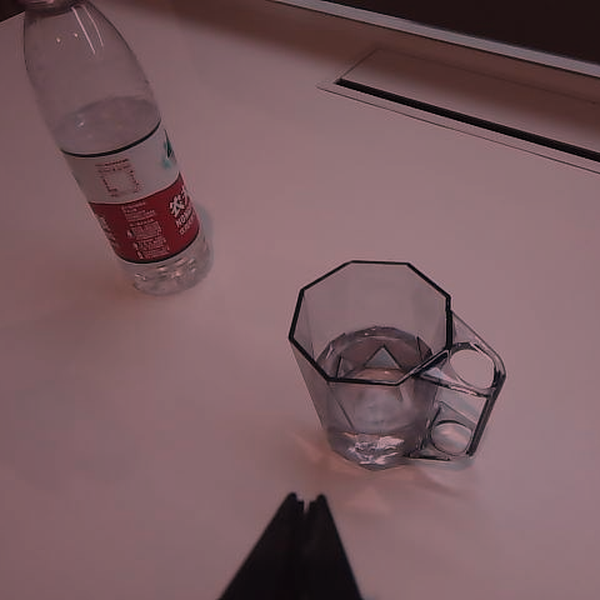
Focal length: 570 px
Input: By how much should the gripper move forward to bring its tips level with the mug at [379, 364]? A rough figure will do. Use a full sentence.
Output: Along the gripper's pointing direction, the mug at [379, 364] lies ahead of the fingertips by 210 mm.
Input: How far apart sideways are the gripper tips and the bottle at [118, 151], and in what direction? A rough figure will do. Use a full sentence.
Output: The side offset from the fingertips to the bottle at [118, 151] works out to 139 mm to the left.
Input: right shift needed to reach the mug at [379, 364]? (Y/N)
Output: Y.
